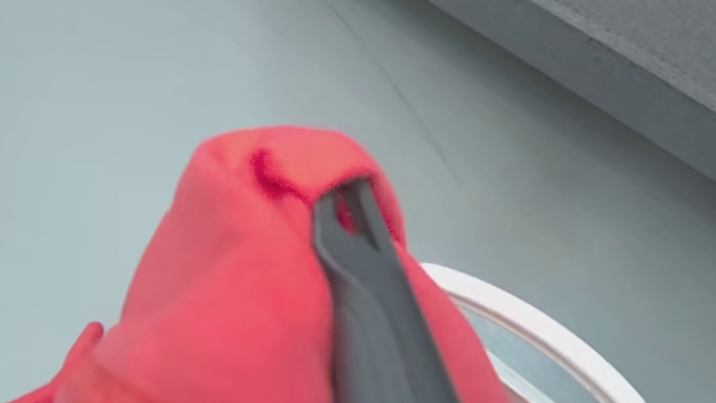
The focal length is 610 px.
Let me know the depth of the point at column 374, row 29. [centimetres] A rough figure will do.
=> roughly 48 cm
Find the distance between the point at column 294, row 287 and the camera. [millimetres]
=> roughly 73 mm
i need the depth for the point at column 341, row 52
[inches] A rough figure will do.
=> roughly 18 in
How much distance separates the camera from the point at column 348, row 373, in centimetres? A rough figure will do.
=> roughly 7 cm
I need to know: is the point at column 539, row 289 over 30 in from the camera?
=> no
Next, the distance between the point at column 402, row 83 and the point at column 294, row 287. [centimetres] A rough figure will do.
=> roughly 41 cm
